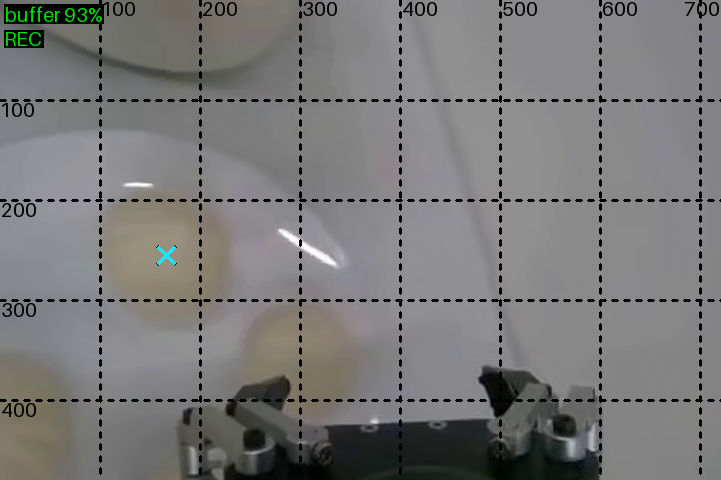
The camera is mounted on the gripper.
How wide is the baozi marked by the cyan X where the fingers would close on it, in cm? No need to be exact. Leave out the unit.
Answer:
9
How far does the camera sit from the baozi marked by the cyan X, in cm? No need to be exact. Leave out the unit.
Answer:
32
